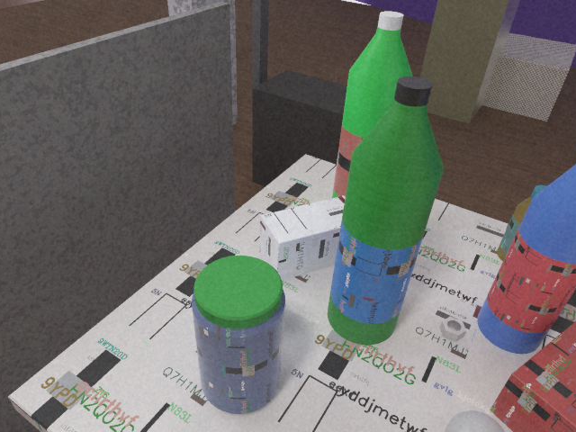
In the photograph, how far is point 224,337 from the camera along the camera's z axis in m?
0.392

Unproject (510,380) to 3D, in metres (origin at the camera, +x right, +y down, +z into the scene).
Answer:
(0.221, 0.163, 0.456)

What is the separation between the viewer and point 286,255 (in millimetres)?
603

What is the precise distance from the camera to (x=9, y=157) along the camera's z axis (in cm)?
58.0

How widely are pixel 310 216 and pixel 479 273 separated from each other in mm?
260

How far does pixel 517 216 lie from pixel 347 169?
246 millimetres

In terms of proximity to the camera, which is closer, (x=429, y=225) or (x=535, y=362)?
(x=535, y=362)

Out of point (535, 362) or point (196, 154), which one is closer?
point (535, 362)

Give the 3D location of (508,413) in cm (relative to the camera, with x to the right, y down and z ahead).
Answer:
(22.7, 20.3, 47.2)

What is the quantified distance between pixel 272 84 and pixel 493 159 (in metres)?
1.236

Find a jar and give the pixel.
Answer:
(238, 332)

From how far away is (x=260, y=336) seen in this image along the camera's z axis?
39.9 centimetres

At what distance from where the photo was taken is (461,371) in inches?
20.89

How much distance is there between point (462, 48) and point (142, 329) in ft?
7.955

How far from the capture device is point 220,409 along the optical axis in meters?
0.469

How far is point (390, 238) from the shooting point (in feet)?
1.472

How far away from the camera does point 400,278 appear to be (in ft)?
1.608

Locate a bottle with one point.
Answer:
(559, 238)

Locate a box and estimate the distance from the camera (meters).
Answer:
[301, 237], 0.596 meters

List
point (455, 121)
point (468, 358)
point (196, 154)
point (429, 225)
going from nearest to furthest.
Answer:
point (468, 358) < point (429, 225) < point (196, 154) < point (455, 121)
